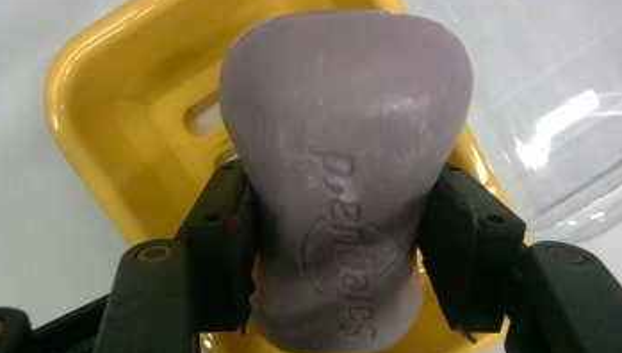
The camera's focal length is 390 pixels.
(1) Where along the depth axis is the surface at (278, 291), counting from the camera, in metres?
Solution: 0.088 m
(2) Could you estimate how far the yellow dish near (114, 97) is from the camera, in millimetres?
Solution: 108 mm
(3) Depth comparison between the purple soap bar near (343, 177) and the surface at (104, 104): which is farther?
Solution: the surface at (104, 104)
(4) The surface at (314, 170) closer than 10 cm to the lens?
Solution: yes
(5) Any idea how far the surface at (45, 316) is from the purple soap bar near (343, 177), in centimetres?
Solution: 13.4 cm
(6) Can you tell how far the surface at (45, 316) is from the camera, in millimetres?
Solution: 139 mm
